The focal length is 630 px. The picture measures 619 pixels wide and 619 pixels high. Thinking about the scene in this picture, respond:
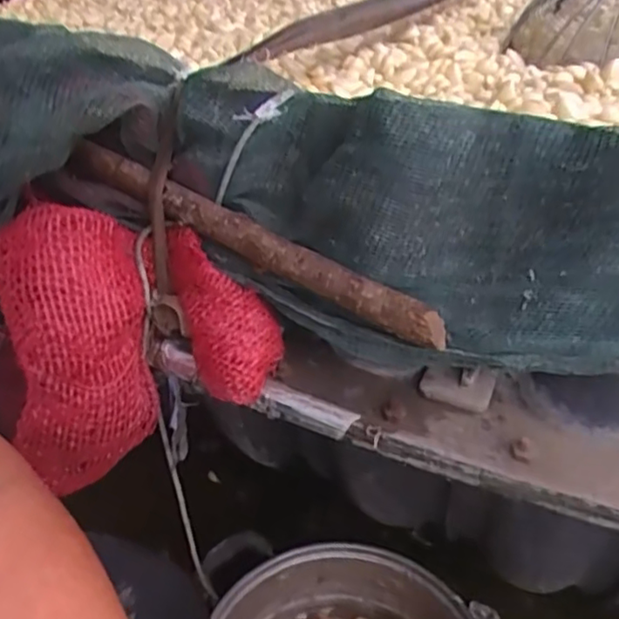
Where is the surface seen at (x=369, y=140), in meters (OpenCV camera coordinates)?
(0.034, -0.095, 0.354)

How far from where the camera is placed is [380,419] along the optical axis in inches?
15.79

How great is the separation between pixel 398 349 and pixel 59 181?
0.271 m

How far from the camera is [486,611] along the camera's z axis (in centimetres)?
78.9

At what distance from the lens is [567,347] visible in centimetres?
34.3

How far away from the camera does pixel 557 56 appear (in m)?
0.737

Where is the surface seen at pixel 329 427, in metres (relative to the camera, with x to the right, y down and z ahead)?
(0.013, 0.077, 0.407)

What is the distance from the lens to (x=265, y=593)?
2.207ft

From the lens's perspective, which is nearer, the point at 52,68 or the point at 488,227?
the point at 488,227

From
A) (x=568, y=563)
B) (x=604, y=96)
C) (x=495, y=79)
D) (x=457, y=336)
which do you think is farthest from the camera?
(x=495, y=79)

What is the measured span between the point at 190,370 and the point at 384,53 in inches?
18.44

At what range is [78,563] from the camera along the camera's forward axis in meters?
0.281

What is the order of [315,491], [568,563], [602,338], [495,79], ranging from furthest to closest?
[315,491], [495,79], [568,563], [602,338]

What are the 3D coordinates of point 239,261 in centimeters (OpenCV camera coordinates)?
(-4.7, -3.2, 42.1)

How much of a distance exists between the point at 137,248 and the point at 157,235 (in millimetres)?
19

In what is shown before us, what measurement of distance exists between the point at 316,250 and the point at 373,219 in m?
0.048

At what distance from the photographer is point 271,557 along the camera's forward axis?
66.9cm

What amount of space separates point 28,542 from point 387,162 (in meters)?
0.265

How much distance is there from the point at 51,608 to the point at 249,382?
0.577 ft

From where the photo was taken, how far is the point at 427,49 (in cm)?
73.3

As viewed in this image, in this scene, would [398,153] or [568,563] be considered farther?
[568,563]

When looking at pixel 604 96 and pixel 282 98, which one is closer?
pixel 282 98

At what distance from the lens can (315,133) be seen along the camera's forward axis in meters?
0.402
